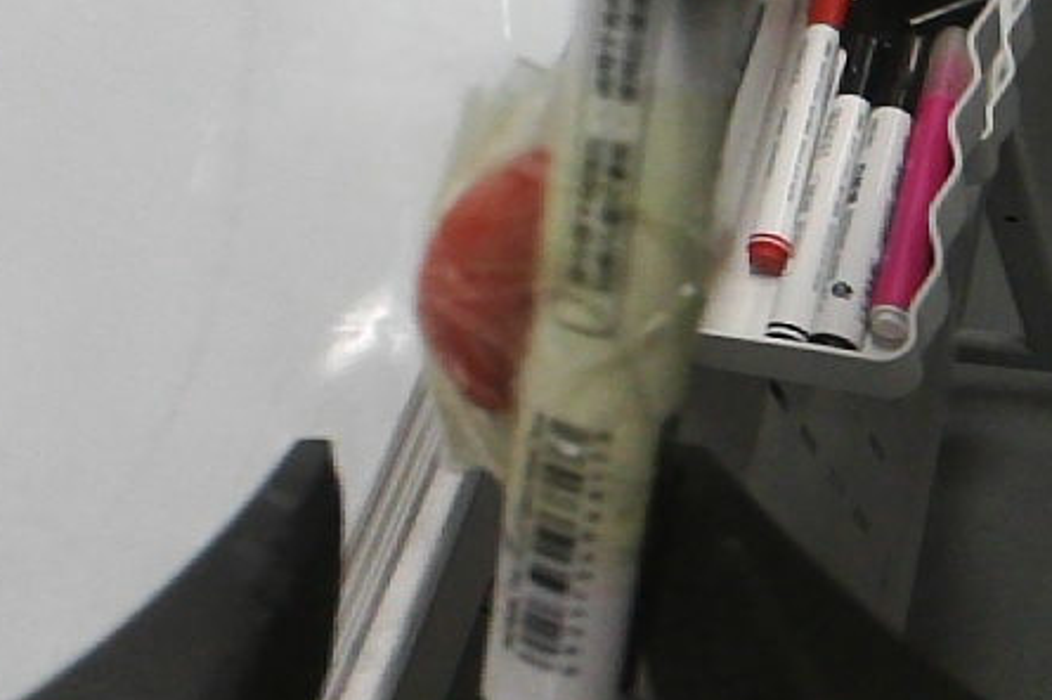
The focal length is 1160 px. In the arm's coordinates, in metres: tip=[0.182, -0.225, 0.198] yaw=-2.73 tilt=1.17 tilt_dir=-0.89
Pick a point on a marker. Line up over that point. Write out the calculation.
Marker: pixel (802, 95)
Going straight down, the gripper lands at: (491, 523)
Offset right in the picture ~ 0.002 m
Offset up in the picture ~ 0.282 m
Picture right, in the arm's axes = (cos(yaw), sin(yaw)) = (cos(-2.73), sin(-2.73)) = (-0.916, -0.400)
Picture up, in the arm's axes = (-sin(yaw), cos(yaw)) = (0.400, -0.916)
Move = offset right * picture right + offset up * picture up = 0.002 * (-0.916, -0.400) + 0.282 * (0.400, -0.916) = (0.111, -0.259) m
Target = tip + move = (0.182, -0.225) + (0.111, -0.259) = (0.293, -0.484) m
Length of the move = sqrt(0.111**2 + (-0.259)**2) = 0.282 m
Lined up before the move (within 0.02 m)? 0.282 >= 0.02, so no
